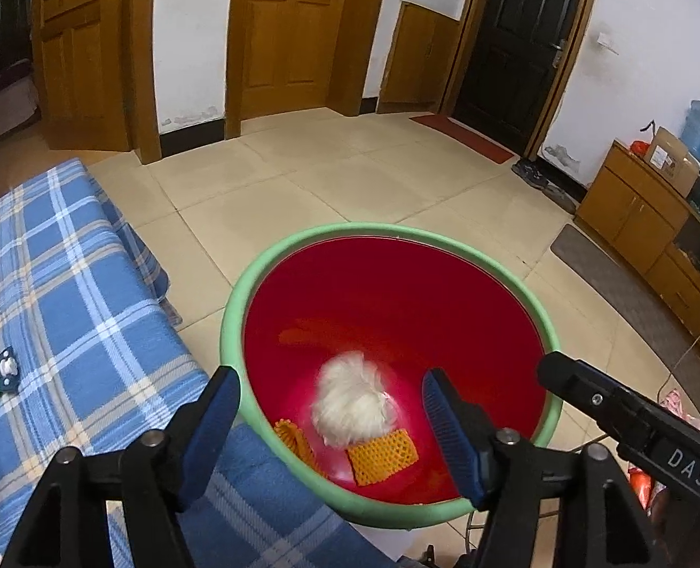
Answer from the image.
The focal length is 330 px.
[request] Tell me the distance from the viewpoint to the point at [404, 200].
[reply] 138 centimeters
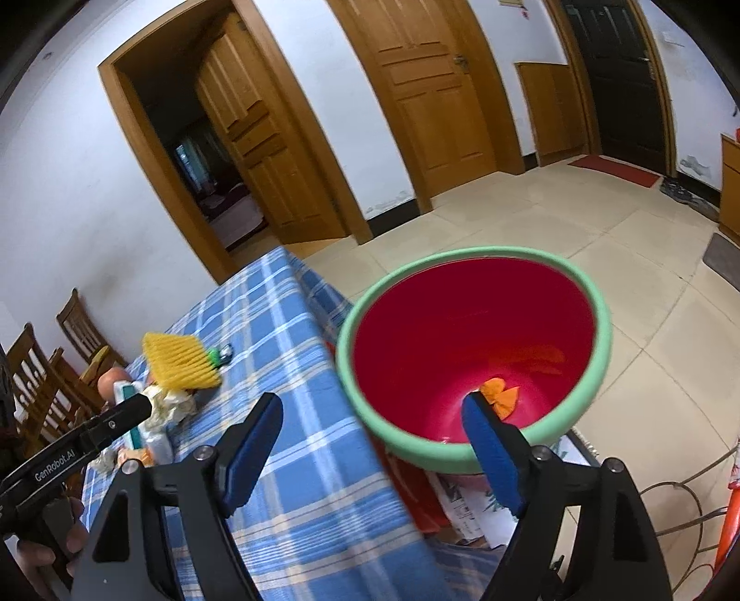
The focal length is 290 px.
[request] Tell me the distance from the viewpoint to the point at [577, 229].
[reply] 107 centimeters
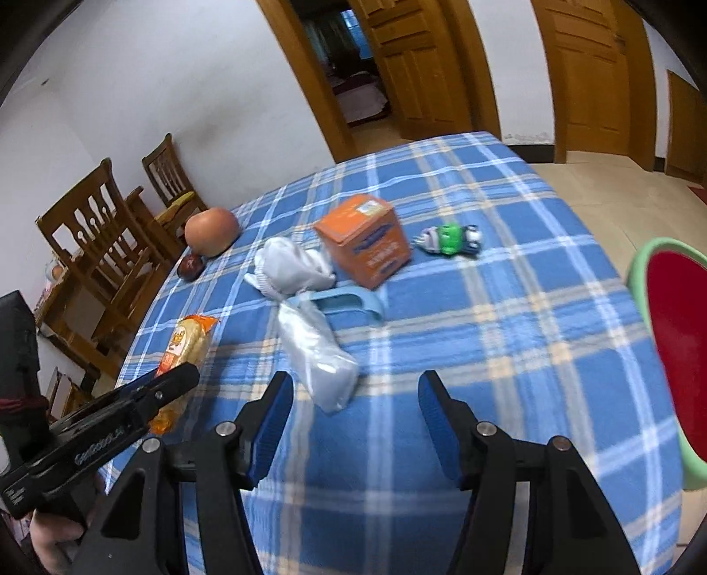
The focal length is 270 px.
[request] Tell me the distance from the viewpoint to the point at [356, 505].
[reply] 10 centimeters
